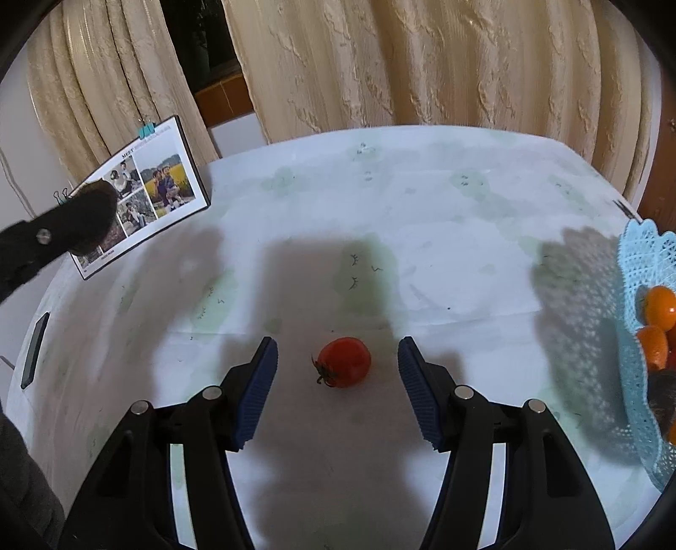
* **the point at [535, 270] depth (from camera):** 14.7 centimetres.
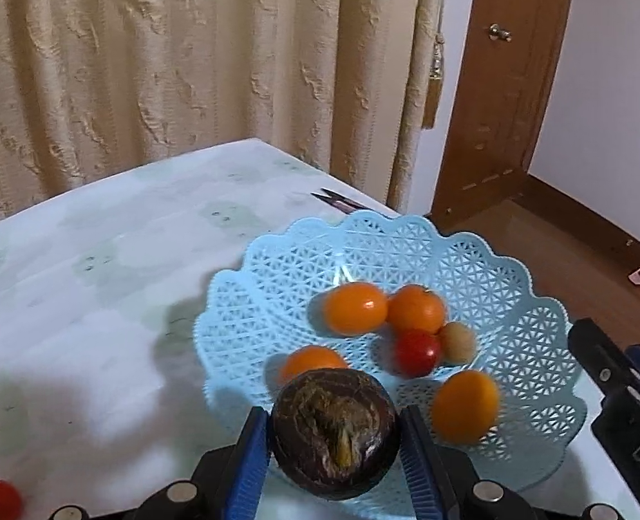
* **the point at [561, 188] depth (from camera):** 199.7 centimetres.
